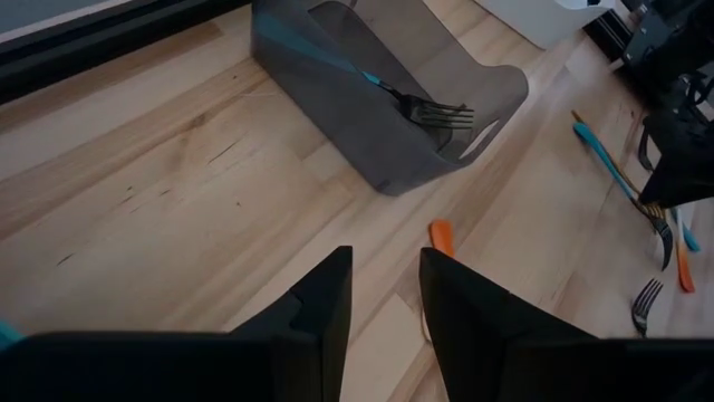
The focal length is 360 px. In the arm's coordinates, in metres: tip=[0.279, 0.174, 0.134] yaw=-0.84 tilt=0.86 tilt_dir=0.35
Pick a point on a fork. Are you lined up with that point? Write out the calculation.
Fork: at (643, 303)
Going straight down, the gripper lands at: (288, 321)
Error right in the picture: about 0.383 m
Error up in the picture: about 0.033 m
Picture right, in the arm's axes = (cos(yaw), sin(yaw)) = (cos(-0.84), sin(-0.84)) = (0.667, -0.745)
Picture up, in the arm's axes = (-sin(yaw), cos(yaw)) = (0.745, 0.667)
Move = error right * picture right + error up * picture up = 0.383 * (0.667, -0.745) + 0.033 * (0.745, 0.667) = (0.280, -0.263) m
Target = tip + move = (0.279, 0.174) + (0.280, -0.263) = (0.559, -0.089) m
Length of the move = sqrt(0.280^2 + (-0.263)^2) = 0.384 m
Lined up (within 0.02 m)? 0.384 >= 0.02, so no
